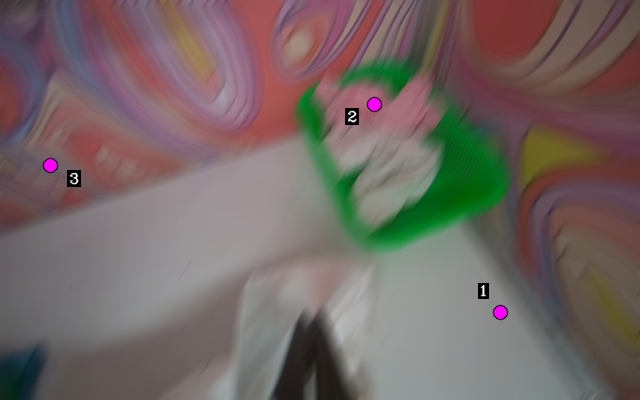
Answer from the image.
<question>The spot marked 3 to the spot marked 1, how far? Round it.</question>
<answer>0.94 meters</answer>
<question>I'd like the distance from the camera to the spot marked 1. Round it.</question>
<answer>0.35 meters</answer>
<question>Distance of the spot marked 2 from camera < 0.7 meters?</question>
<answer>yes</answer>
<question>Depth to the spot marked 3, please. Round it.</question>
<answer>0.51 meters</answer>
